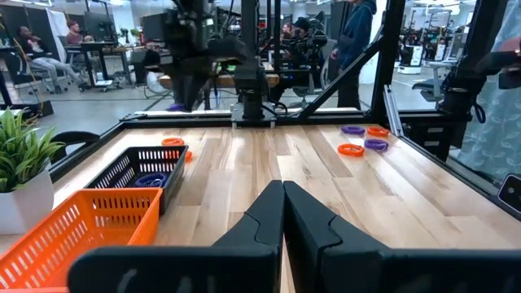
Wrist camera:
Q1. How far should the end effector advance along its axis to be level with the black basket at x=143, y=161?
A: 163 mm
B: 75 mm
C: 34 mm
D: 354 mm
A1. D

Q2. What's the lateral misalignment of the black basket relative to the jaws?
A: left by 233 mm
B: right by 233 mm
A2. A

